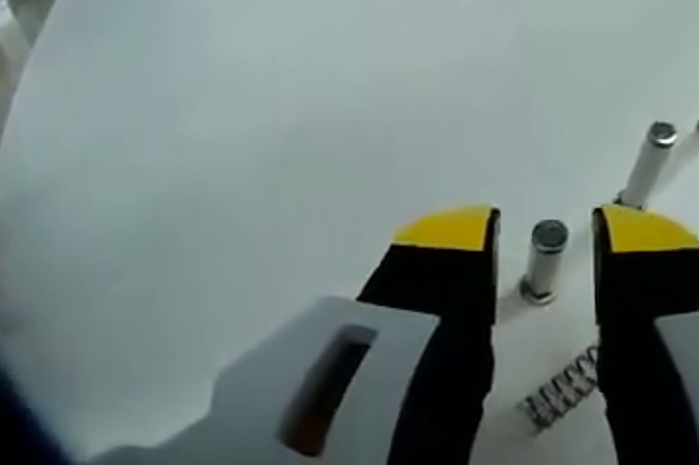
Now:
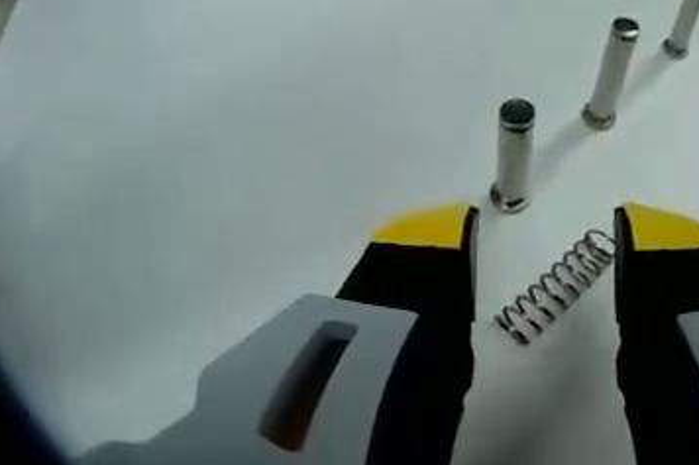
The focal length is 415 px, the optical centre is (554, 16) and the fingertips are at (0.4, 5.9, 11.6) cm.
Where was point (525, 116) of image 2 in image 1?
[558, 240]
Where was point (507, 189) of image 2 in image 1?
[536, 283]
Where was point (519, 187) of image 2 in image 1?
[547, 282]
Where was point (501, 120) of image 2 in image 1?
[535, 243]
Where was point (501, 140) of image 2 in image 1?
[533, 256]
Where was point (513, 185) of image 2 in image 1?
[542, 280]
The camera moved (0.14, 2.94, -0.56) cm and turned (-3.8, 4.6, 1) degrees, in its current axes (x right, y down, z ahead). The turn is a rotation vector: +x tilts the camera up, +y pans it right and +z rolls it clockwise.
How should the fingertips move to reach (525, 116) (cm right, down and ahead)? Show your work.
In image 1: (558, 240)
Lens distortion: too large to triangulate
Depth by eye ≈ 12.2 cm
Right of the camera = (x − centre x) × depth ÷ focal length = (525 − 554) × 12.2 ÷ 415 = -0.9 cm
Down from the camera = (y − centre y) × depth ÷ focal length = (116 − 16) × 12.2 ÷ 415 = 2.9 cm
From the fingertips = (right, down, depth) − fingertips = (-0.9, 2.9, 12.2) − (0.4, 5.9, 11.6) = (-1.3, -3.0, 0.6) cm
Between the fingers? no
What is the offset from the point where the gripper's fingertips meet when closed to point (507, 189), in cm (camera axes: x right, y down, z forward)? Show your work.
In image 1: (536, 283)
Lens distortion: too large to triangulate
Depth by eye ≈ 14.6 cm
Right of the camera ≈ -1.8 cm
Down from the camera ≈ 6.5 cm
From the fingertips = (right, down, depth) − fingertips = (-1.8, 6.5, 14.6) − (0.4, 5.9, 11.6) = (-2.2, 0.6, 3.0) cm
Between the fingers? no
